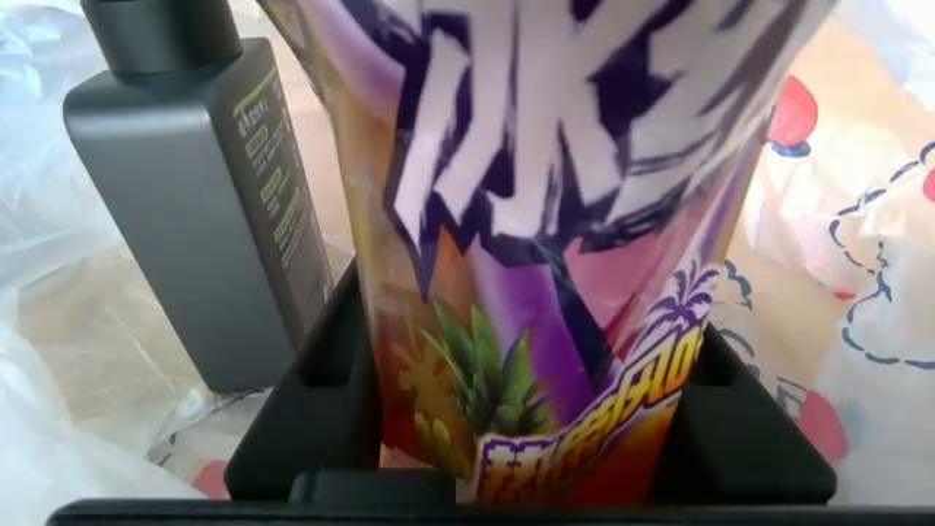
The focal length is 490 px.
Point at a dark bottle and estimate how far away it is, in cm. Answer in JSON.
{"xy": [180, 124], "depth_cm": 11.2}
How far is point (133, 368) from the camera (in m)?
0.159
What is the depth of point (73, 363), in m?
0.150
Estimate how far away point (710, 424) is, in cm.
7.4
